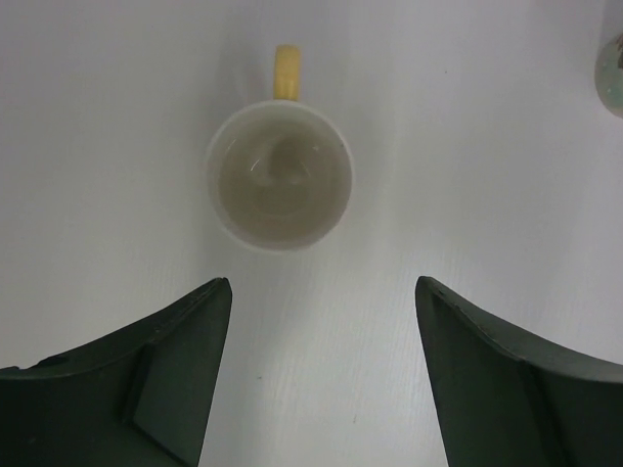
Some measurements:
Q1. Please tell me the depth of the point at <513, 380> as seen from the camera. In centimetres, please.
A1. 7.1

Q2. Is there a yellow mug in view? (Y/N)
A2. Y

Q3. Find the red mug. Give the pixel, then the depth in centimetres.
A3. not in the image

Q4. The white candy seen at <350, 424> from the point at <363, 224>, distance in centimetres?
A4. no white candy in view

